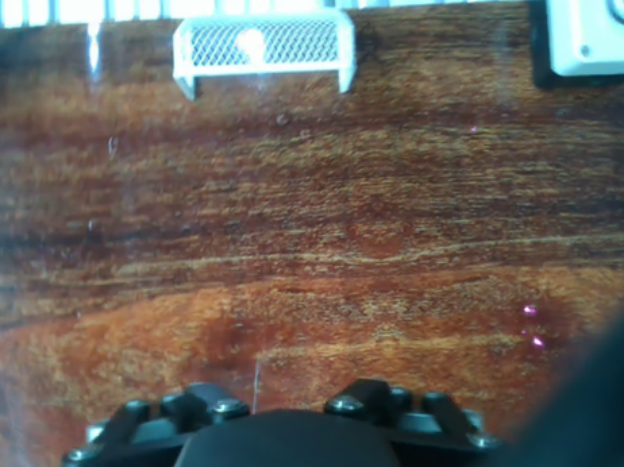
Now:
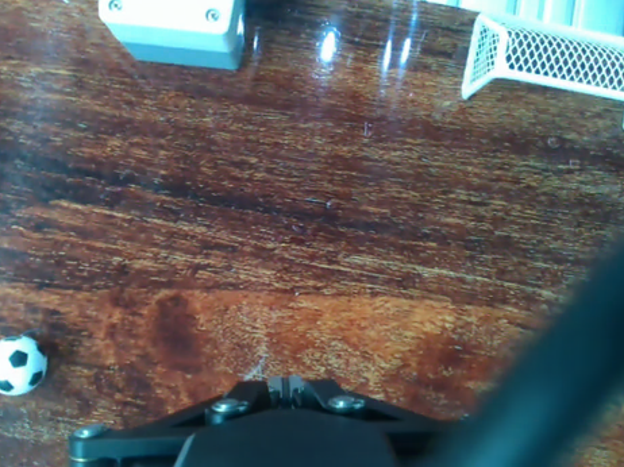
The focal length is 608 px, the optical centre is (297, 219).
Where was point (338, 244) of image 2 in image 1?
[108, 259]
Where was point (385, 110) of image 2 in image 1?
[123, 125]
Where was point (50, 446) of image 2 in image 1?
out of view
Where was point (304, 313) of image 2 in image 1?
[90, 331]
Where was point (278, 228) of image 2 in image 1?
[48, 259]
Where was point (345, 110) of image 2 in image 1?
[85, 134]
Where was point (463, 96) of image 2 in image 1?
[188, 97]
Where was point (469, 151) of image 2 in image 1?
[209, 145]
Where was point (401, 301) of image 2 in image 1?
[178, 296]
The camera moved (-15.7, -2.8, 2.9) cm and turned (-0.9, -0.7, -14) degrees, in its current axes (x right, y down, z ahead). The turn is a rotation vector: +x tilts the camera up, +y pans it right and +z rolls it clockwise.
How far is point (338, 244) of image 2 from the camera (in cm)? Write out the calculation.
Same point in image 1: (108, 259)
Lens distortion: small
Corrected for the turn = (108, 259) rotated by (0.9, 0.7, 14) degrees = (113, 204)
Shift in x = 113 − 338 = -225 px
Pixels from centre = 113 − 297 = -184 px
Depth = (focal length × move right − pixels from centre × move ahead) ÷ shift = (608 × (-15.7) − (-184) × 2.9) ÷ (-225) = (-9545.6 − (-533.6)) ÷ (-225) = -9012 ÷ (-225) = 40.1 cm
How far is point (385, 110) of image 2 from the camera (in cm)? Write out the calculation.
Same point in image 1: (123, 125)
Lens distortion: small
Corrected for the turn = (123, 125) rotated by (0.9, 0.7, 14) degrees = (159, 77)
Shift in x = 159 − 385 = -226 px
Pixels from centre = 159 − 297 = -138 px
Depth = (focal length × move right − pixels from centre × move ahead) ÷ shift = (608 × (-15.7) − (-138) × 2.9) ÷ (-226) = (-9545.6 − (-400.2)) ÷ (-226) = -9145.4 ÷ (-226) = 40.5 cm
